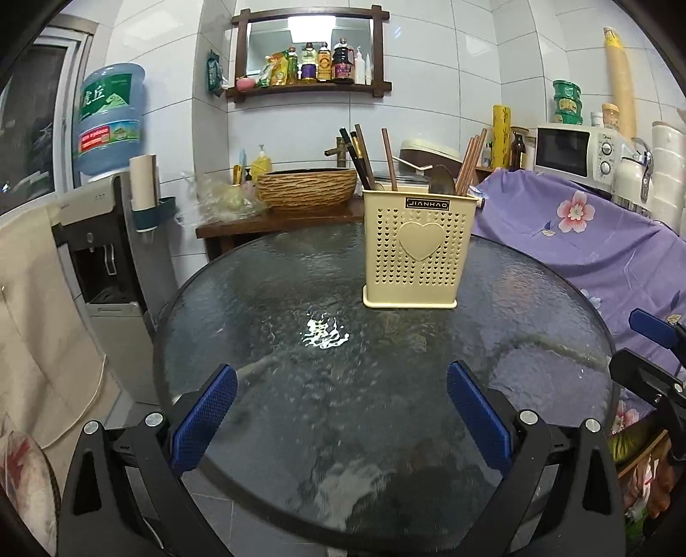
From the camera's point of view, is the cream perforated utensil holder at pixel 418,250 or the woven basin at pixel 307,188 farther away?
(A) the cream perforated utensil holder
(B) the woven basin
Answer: (B)
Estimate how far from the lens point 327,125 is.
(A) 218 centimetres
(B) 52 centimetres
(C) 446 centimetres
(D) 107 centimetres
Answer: (D)
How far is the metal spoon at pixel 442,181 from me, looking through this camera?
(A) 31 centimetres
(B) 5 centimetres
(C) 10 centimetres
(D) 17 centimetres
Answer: (A)
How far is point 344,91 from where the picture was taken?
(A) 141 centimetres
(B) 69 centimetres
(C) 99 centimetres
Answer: (C)
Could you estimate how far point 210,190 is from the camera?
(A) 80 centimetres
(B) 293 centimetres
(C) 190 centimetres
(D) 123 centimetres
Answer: (A)
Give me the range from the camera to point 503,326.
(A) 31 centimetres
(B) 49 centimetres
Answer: (A)
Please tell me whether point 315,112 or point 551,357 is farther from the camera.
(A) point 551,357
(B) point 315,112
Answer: (B)
